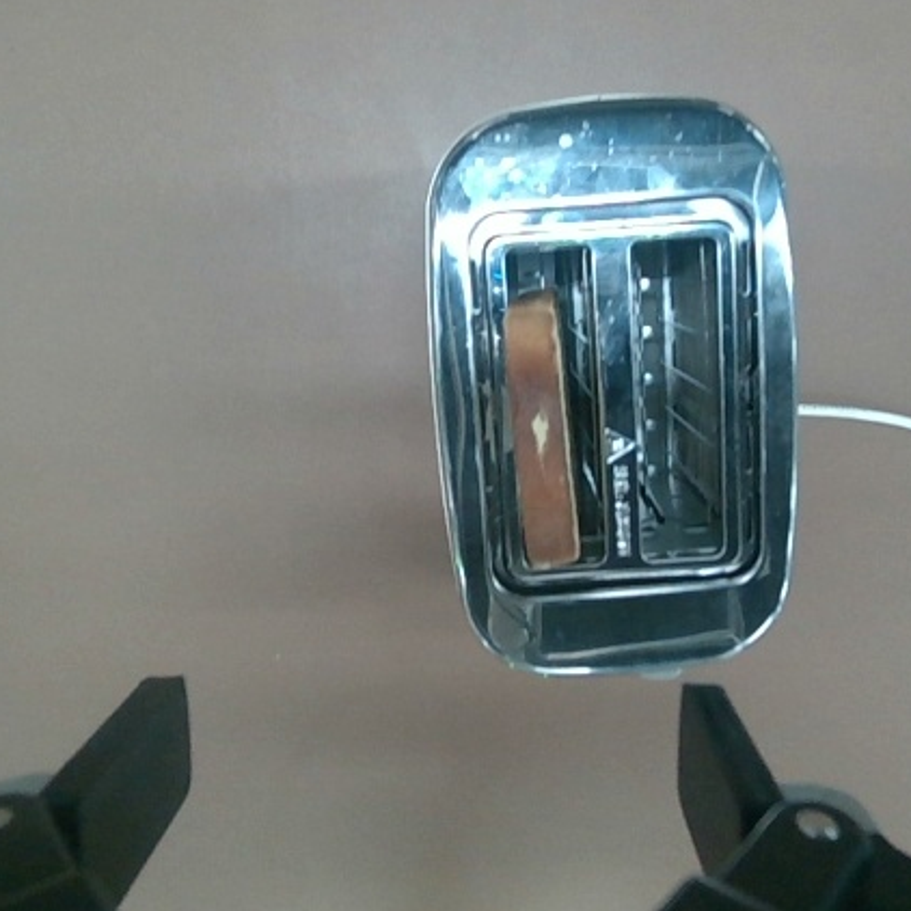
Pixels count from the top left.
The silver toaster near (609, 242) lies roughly 0.226 metres from the fingertips.
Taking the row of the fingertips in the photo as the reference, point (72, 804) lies below it.
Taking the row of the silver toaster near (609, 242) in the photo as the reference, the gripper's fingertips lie below it.
